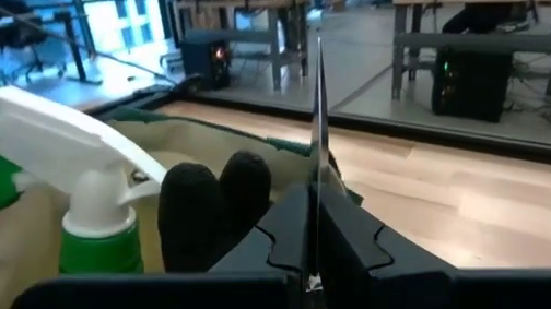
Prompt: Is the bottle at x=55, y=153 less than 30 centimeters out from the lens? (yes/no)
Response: yes

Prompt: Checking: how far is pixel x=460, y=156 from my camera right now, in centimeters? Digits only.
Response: 42

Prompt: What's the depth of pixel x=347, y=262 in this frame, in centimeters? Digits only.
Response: 7

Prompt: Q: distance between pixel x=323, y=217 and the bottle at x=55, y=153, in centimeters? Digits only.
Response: 10

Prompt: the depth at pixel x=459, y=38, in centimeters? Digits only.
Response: 260

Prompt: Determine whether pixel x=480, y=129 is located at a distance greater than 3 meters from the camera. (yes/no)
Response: no

